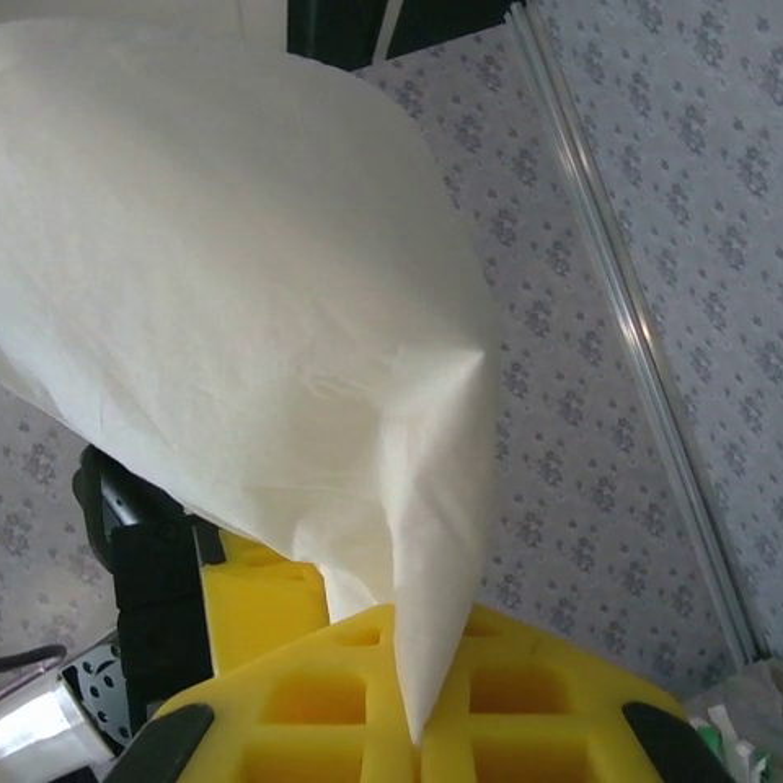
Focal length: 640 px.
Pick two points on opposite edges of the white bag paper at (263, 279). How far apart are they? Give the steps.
Real span ≈ 6.9 cm
Edges: (120, 461), (399, 108)
Span in the image = √((399 − 120)² + (461 − 108)²) = 450 px
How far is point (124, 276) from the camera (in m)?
0.088
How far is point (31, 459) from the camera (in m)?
0.733
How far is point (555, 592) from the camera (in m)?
0.868
